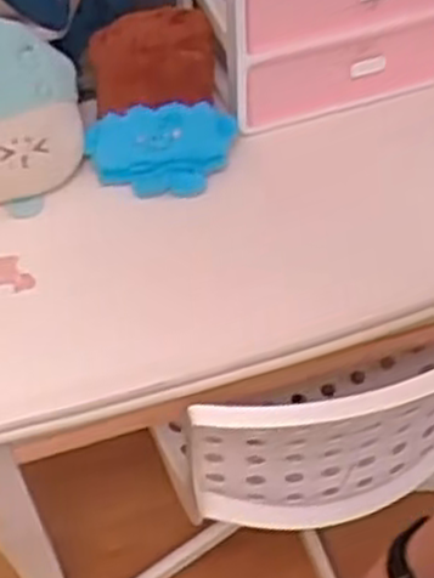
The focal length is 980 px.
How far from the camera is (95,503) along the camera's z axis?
160.5 cm

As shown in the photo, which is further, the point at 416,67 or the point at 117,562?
the point at 117,562

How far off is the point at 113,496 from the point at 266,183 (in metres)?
0.646

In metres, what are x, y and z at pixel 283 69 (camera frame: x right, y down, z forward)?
(0.079, -0.260, 1.163)

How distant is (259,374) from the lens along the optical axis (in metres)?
1.063

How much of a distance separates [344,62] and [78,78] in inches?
12.98

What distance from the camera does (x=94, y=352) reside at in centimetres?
110.4

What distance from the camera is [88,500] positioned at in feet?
5.245

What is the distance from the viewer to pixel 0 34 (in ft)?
3.584

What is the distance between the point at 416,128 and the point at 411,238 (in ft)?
0.493

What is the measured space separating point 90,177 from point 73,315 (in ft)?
0.569

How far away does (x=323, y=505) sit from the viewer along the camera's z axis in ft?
3.984

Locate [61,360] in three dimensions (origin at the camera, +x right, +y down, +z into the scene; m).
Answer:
(-0.169, 0.077, 1.061)

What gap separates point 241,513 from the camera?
1215mm

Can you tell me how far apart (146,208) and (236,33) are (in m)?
0.232

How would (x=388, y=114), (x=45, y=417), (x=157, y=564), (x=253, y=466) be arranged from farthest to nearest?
(x=157, y=564) → (x=388, y=114) → (x=253, y=466) → (x=45, y=417)

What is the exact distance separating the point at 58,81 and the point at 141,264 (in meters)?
0.244

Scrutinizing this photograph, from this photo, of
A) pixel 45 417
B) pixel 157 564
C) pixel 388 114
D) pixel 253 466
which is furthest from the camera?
pixel 157 564

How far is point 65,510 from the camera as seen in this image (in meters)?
1.581

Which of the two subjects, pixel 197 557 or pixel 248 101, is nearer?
pixel 248 101

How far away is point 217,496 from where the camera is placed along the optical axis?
1189 millimetres

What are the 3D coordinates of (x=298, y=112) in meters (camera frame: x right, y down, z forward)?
(0.101, -0.220, 1.223)
